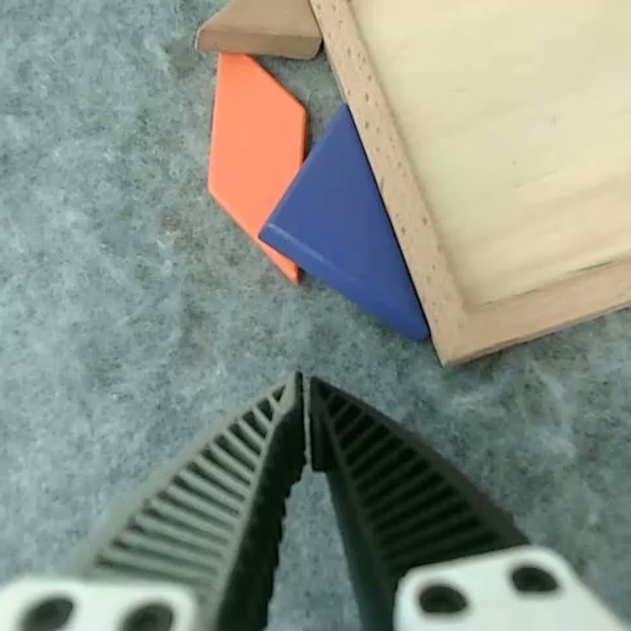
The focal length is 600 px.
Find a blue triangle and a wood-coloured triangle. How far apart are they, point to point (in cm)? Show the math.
Blue triangle: pixel (339, 224), depth ≈ 13.5 cm
Wood-coloured triangle: pixel (259, 26), depth ≈ 15.2 cm
Gap across the image ≈ 5.6 cm
Depth gap = 15.2 − 13.5 = 1.7 cm
Straight-line distance = √(gap across the image² + depth gap²) = √(5.6² + 1.7²) = 5.9 cm
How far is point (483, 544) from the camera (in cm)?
8.2
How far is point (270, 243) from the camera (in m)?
0.136
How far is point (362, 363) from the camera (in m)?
0.138
